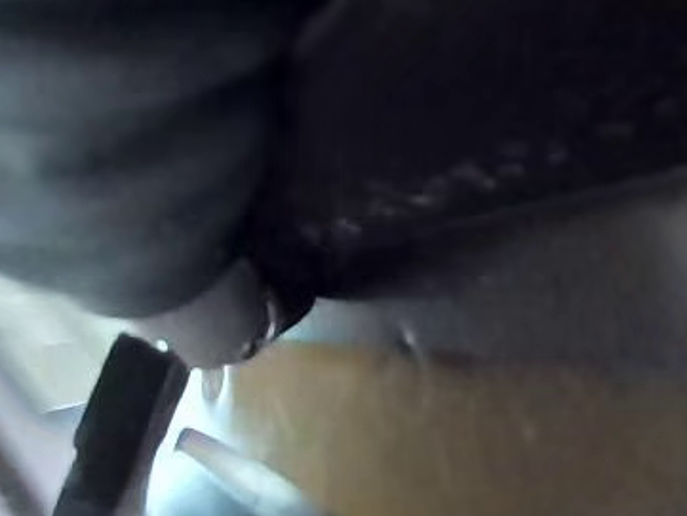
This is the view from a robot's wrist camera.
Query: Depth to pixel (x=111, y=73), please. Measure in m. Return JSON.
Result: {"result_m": 0.075}
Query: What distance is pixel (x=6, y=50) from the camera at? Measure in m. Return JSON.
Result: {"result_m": 0.068}
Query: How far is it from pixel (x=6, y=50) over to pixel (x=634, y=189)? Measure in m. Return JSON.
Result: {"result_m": 0.082}
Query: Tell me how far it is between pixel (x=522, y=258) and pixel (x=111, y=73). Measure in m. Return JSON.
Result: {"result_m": 0.072}
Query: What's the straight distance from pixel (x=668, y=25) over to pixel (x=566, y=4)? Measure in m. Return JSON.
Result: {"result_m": 0.016}
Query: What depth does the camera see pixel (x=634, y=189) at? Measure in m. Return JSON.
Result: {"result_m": 0.082}
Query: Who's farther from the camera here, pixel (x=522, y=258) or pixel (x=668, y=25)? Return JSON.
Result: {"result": "pixel (x=522, y=258)"}
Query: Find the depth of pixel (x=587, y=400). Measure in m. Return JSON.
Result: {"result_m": 0.091}
